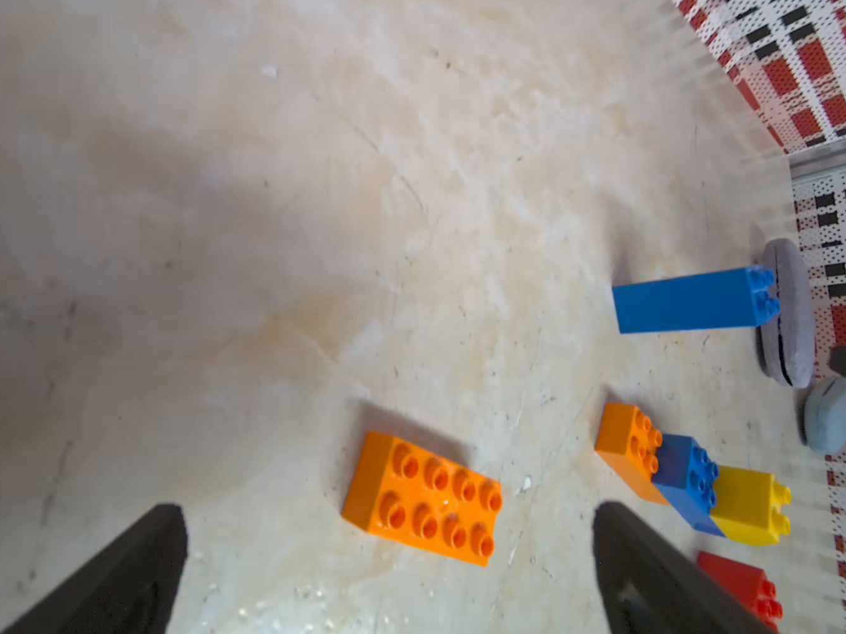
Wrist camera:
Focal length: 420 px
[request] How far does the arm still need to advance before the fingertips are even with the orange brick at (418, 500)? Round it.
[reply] 0.05 metres
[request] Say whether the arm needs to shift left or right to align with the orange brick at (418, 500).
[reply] right
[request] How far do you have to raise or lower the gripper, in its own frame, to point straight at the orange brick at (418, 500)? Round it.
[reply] down by 0.05 metres
